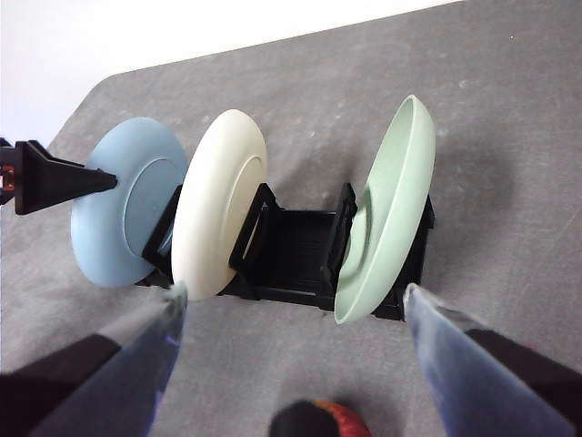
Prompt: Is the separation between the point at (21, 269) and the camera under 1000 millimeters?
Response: Yes

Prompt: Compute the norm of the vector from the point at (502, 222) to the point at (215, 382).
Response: Around 330 millimeters

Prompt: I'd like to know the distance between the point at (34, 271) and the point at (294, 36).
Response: Around 601 millimeters

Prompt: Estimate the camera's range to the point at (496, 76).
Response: Around 516 millimeters

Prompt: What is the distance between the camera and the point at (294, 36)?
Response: Around 766 millimeters

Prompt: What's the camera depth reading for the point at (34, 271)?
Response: Around 654 millimeters

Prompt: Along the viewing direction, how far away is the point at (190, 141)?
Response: Around 697 millimeters

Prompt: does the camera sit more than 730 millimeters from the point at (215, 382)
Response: No

